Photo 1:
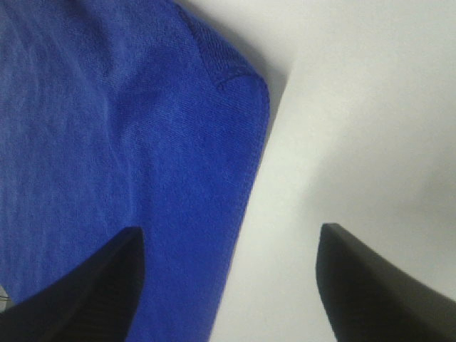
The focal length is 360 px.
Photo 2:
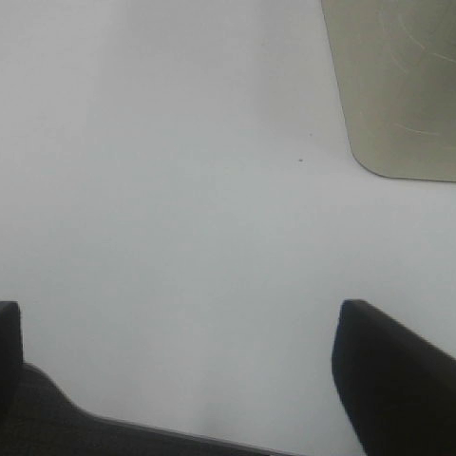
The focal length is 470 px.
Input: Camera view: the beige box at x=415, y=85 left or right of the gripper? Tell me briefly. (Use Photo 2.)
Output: Should be right.
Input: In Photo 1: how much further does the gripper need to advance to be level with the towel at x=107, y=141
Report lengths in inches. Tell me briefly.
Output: Estimated 5.9 inches.
